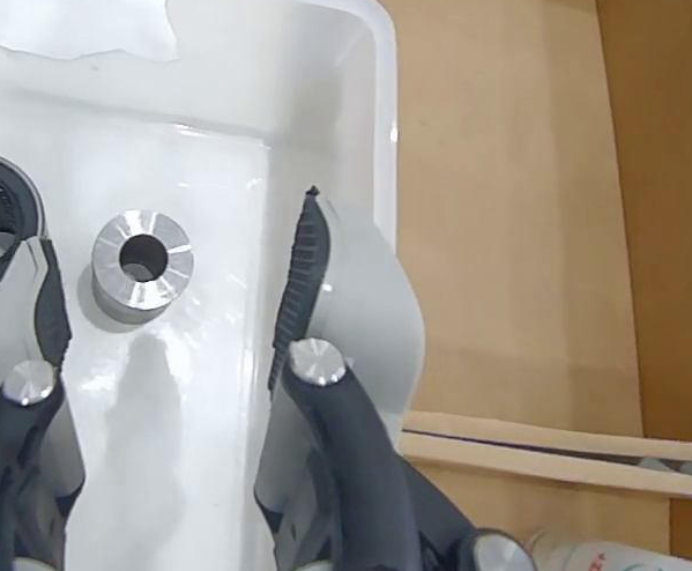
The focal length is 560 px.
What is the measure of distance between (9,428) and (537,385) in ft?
0.933

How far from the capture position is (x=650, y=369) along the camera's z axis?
0.339 m

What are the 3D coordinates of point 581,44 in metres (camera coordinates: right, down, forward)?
(0.150, -0.156, 0.385)

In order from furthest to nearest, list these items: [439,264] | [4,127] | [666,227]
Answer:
[666,227], [439,264], [4,127]

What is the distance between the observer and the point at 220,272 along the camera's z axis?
0.261m

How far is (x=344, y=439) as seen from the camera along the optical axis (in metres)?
0.082

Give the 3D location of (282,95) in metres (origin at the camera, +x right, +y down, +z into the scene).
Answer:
(-0.029, -0.087, 0.250)

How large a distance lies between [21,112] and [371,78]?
0.547 feet

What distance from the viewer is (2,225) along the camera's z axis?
0.208m

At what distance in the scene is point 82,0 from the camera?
180 mm

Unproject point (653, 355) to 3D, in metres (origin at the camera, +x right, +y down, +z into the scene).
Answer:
(0.160, 0.036, 0.339)

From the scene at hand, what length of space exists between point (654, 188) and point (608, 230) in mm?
33

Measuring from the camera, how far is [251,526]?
0.808ft

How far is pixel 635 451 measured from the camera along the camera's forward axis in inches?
9.72

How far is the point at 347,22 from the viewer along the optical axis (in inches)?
8.00

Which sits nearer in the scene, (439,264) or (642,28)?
(439,264)

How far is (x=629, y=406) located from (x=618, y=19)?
24.1cm

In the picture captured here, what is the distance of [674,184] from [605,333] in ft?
0.296

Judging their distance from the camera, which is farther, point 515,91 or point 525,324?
point 515,91

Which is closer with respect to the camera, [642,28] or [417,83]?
[417,83]

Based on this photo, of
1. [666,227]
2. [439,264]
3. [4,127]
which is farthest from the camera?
[666,227]

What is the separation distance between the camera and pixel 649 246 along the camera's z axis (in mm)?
350

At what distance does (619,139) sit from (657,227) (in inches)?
2.48
